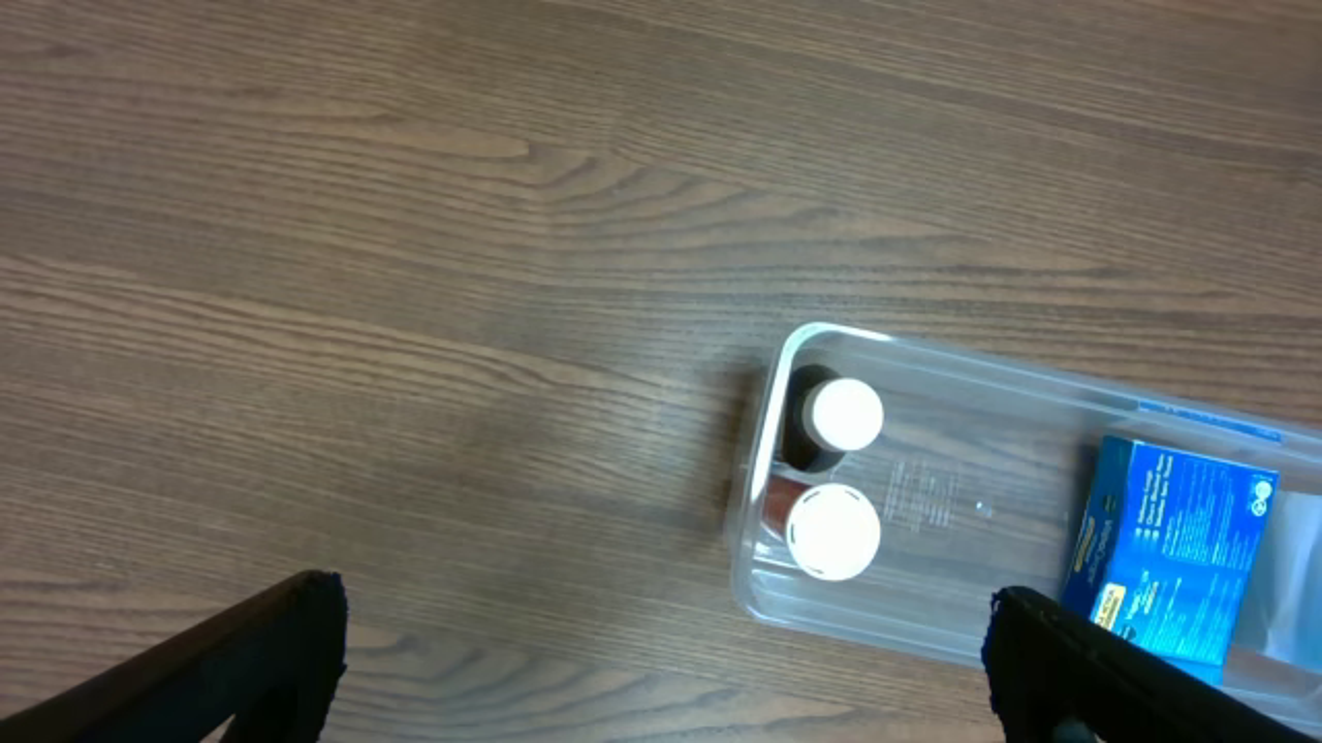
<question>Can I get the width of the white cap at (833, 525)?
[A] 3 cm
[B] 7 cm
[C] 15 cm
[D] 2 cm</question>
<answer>[A] 3 cm</answer>
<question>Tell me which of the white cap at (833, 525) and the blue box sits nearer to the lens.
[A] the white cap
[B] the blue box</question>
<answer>[A] the white cap</answer>
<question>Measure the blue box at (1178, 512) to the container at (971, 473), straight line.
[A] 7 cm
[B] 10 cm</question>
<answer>[B] 10 cm</answer>
